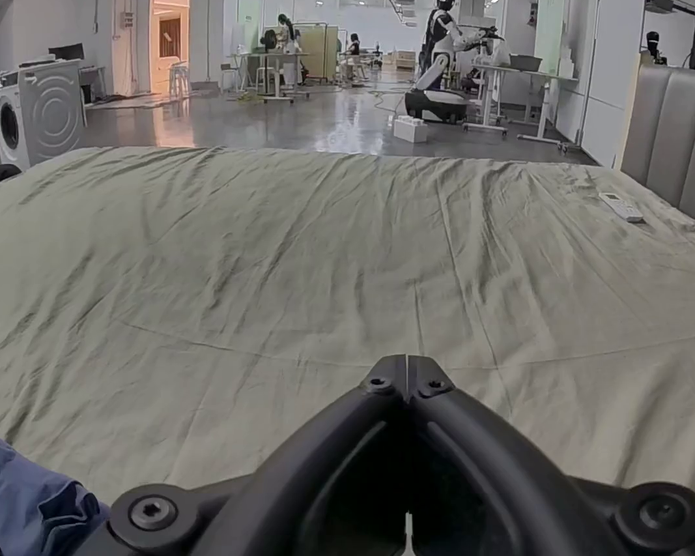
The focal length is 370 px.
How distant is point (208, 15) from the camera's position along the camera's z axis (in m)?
5.480

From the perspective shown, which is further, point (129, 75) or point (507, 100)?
point (129, 75)

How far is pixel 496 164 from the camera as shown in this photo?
36.02 inches

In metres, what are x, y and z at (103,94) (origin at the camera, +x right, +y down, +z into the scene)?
(-5.008, -3.229, 5.759)

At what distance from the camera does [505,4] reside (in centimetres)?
409.5

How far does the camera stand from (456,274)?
0.490 m

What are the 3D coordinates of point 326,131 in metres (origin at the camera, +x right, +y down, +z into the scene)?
(-0.242, -1.476, 3.569)

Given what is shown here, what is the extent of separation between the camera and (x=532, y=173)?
2.781 feet

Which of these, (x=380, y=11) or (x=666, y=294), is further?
(x=380, y=11)

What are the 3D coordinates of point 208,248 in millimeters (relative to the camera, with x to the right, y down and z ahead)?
(-213, -39, 547)

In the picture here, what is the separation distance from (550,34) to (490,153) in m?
1.731

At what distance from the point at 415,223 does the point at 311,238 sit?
0.592 ft

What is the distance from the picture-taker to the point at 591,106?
2490mm

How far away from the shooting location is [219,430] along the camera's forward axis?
0.299 m

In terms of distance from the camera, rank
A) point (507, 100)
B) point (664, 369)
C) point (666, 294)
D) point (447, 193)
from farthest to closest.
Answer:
point (507, 100) > point (447, 193) > point (666, 294) > point (664, 369)

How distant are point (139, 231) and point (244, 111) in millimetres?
4595

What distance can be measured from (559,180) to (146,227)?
0.933 meters

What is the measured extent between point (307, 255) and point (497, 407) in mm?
330

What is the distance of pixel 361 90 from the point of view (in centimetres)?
587.4

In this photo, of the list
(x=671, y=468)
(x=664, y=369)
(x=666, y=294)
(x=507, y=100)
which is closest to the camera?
(x=671, y=468)

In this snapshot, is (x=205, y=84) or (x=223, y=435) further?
(x=205, y=84)

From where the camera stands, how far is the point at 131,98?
19.276 feet

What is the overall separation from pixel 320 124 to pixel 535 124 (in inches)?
105.39
